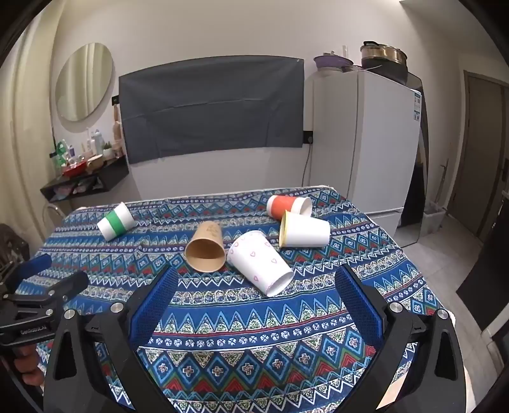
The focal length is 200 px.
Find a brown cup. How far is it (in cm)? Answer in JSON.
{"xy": [204, 253], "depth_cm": 35.9}
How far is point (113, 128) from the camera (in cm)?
94.6
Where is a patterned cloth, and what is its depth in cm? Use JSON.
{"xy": [228, 349], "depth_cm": 20.6}
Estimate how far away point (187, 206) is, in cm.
54.3
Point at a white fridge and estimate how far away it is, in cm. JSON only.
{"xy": [366, 116], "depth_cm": 67.0}
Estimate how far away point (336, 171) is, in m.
0.983
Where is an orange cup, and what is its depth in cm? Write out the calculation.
Location: (278, 204)
Edges: (267, 207), (312, 207)
Size in the image = 312 - 267 = 45 px
True size ~ 10.6 cm
Depth = focal length * true size / size in the image = 200 * 10.6 / 45 = 47.1 cm
